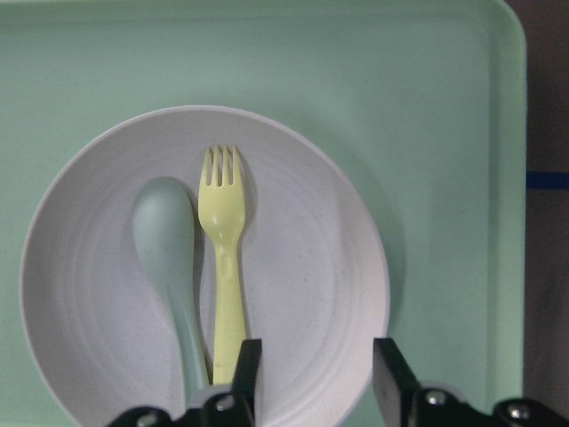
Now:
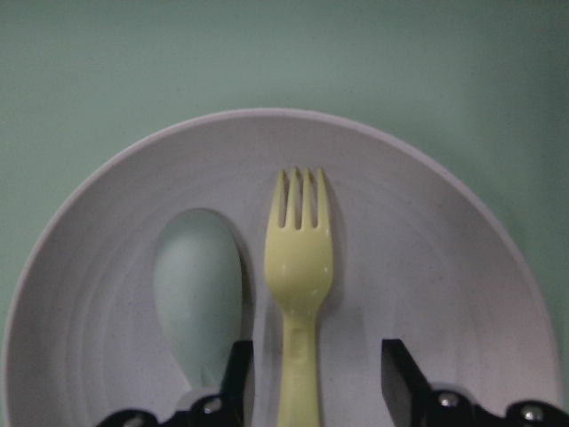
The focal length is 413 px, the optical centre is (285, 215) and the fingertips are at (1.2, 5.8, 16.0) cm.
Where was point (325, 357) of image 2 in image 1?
[246, 274]
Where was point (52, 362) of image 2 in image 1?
[54, 290]
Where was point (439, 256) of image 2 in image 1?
[317, 201]
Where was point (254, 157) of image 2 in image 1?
[189, 139]
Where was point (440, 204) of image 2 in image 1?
[312, 164]
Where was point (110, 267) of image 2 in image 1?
[92, 222]
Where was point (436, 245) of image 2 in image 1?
[315, 193]
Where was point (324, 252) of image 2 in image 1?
[239, 200]
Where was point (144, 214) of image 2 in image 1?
[114, 182]
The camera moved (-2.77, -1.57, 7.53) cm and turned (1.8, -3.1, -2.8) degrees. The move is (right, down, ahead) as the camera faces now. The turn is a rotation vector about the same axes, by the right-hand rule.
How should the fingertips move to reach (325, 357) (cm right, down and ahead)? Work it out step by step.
Same point in image 1: (246, 274)
Lens distortion: small
Without the rotation = (246, 274) rotated by (-1.8, 3.1, 2.8) degrees = (265, 286)
Disparity in y = 286 − 357 = -71 px
Pixels from centre = 286 − 215 = 71 px
Depth = (focal length × move down − pixels from centre × move ahead) / disparity = (413 × (-1.57) − 71 × 7.53) / (-71) = (-648.41 − 534.63) / (-71) = -1183.04 / (-71) = 16.7 cm
Right of the camera = (x − centre x) × depth / focal length = (325 − 285) × 16.7 / 413 = 1.6 cm
Down from the camera = (y − centre y) × depth / focal length = (357 − 215) × 16.7 / 413 = 5.7 cm
Offset = (right, down, depth) − fingertips = (1.6, 5.7, 16.7) − (1.2, 5.8, 16.0) = (0.4, -0.1, 0.7) cm
Between the fingers? maybe
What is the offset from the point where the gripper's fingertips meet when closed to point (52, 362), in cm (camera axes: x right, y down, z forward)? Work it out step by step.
Same point in image 1: (54, 290)
Lens distortion: small
Without the rotation = (54, 290) rotated by (-1.8, 3.1, 2.8) degrees = (78, 291)
Disparity in y = 291 − 362 = -71 px
Pixels from centre = 291 − 215 = 76 px
Depth = (focal length × move down − pixels from centre × move ahead) / disparity = (413 × (-1.57) − 76 × 7.53) / (-71) = (-648.41 − 572.28) / (-71) = -1220.69 / (-71) = 17.2 cm
Right of the camera = (x − centre x) × depth / focal length = (52 − 285) × 17.2 / 413 = -9.7 cm
Down from the camera = (y − centre y) × depth / focal length = (362 − 215) × 17.2 / 413 = 6.1 cm
Offset = (right, down, depth) − fingertips = (-9.7, 6.1, 17.2) − (1.2, 5.8, 16.0) = (-10.9, 0.3, 1.2) cm
Between the fingers? no
